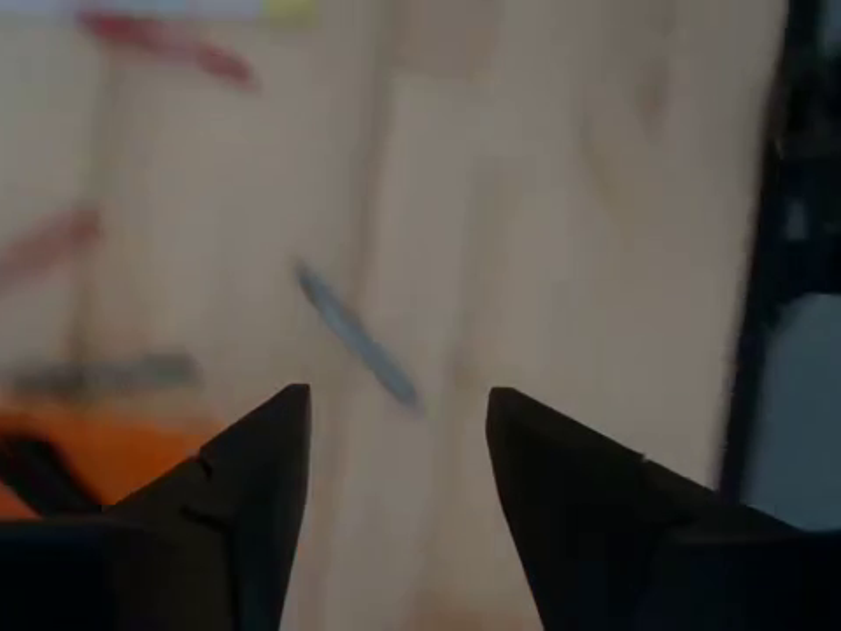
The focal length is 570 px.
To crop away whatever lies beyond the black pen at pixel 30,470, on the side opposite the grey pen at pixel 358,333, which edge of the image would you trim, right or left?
left

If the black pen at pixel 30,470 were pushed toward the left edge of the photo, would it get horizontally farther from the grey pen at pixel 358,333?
yes

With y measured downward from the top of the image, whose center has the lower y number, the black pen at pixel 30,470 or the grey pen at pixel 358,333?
the grey pen

